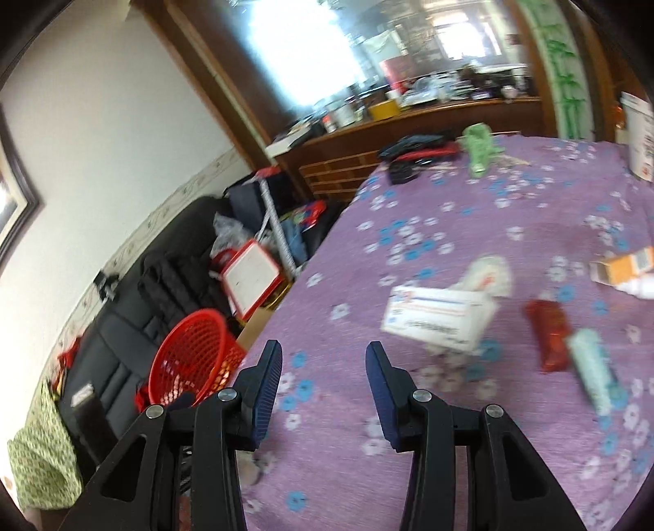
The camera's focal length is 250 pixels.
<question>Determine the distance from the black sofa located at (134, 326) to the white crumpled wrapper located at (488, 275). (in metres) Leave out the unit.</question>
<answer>1.289</answer>
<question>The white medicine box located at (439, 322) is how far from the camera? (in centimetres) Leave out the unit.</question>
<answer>20.8</answer>
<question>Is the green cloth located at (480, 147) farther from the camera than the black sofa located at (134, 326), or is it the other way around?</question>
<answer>black sofa</answer>
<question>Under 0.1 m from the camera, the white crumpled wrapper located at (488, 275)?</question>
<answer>No</answer>
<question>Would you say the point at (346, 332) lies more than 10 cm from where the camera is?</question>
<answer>Yes</answer>
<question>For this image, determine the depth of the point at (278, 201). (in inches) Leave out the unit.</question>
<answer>46.4</answer>
